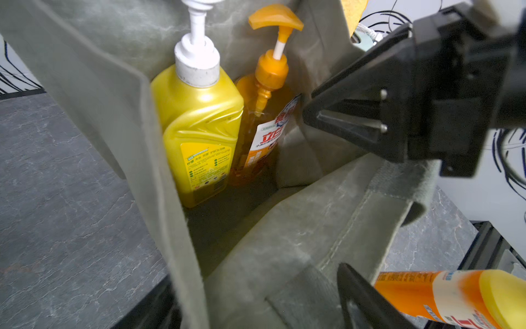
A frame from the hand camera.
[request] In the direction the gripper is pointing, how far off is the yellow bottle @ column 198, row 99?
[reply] 9.8 cm.
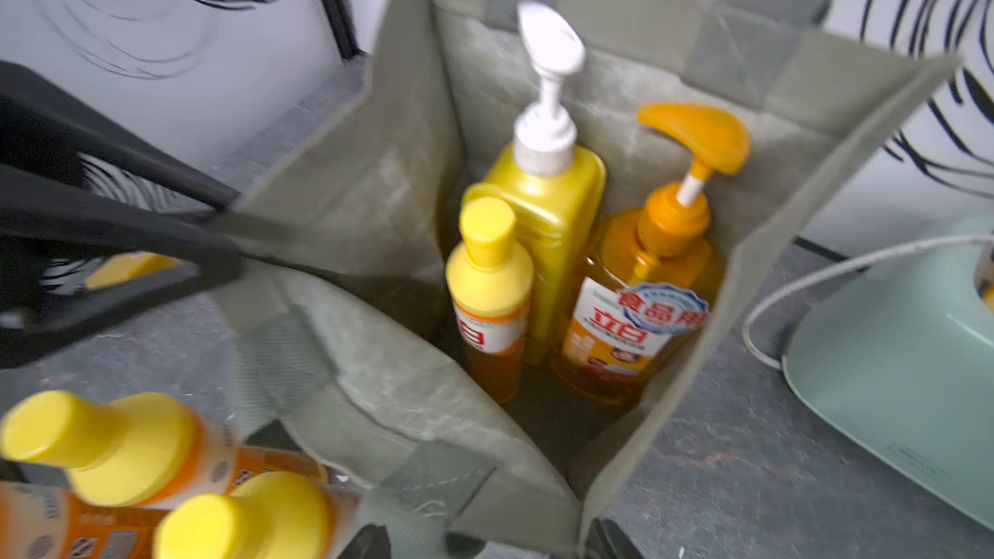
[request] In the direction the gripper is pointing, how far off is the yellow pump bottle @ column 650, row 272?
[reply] 15.4 cm.
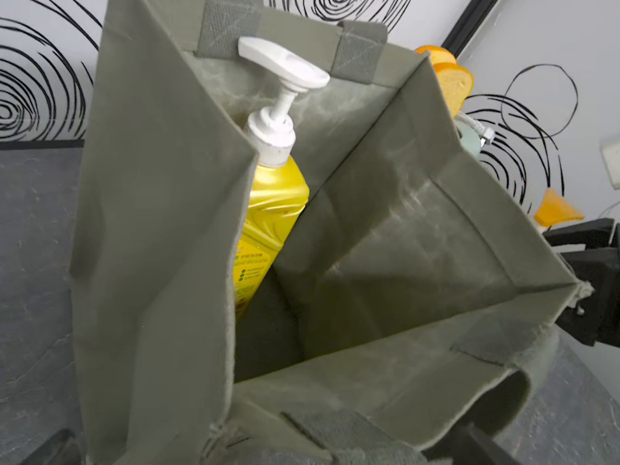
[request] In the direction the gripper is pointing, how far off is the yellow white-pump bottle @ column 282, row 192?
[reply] 18.6 cm.
